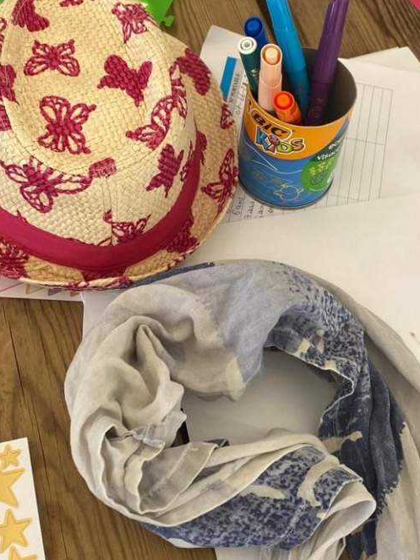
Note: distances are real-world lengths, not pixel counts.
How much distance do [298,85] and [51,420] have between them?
271 mm

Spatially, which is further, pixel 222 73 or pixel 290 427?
pixel 222 73

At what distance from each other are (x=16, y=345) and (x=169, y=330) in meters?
0.11

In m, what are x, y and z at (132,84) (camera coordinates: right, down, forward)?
(-0.05, -0.12, 0.56)

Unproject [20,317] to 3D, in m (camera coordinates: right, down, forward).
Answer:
(-0.13, 0.02, 0.62)

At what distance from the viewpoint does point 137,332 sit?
22.0 inches

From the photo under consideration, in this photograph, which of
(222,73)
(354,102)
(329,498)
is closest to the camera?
(329,498)

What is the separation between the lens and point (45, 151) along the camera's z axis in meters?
0.53

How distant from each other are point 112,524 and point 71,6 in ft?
1.04

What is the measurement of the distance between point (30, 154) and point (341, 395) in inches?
9.2

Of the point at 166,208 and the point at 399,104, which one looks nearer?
the point at 166,208

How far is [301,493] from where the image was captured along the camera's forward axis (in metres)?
0.52

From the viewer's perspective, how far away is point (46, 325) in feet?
2.01

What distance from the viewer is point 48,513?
21.8 inches

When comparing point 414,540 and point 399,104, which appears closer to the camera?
point 414,540

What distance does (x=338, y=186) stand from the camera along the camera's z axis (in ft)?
2.27

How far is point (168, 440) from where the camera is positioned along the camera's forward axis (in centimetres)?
54

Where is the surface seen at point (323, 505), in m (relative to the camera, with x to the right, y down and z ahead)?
(0.06, 0.12, 0.52)

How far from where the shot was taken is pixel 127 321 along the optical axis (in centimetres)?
56

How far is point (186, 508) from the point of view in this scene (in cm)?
52

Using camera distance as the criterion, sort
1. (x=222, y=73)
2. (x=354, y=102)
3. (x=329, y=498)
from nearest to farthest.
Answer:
(x=329, y=498), (x=354, y=102), (x=222, y=73)

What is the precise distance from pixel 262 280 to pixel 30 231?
5.8 inches

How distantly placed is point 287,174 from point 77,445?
0.24 metres
